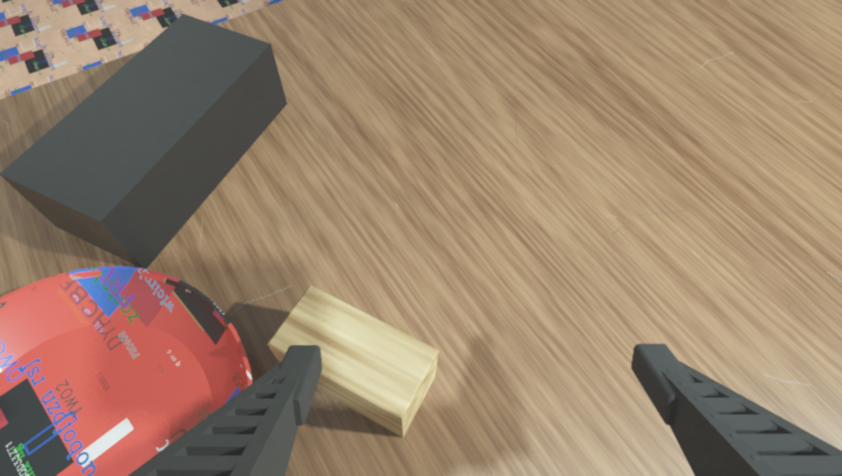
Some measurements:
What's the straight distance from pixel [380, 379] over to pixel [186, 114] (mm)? 158
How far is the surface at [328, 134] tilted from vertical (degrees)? 90
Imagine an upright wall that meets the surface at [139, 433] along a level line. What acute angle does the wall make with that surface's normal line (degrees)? 0
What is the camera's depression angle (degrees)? 58
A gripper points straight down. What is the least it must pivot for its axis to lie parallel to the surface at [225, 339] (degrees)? 47
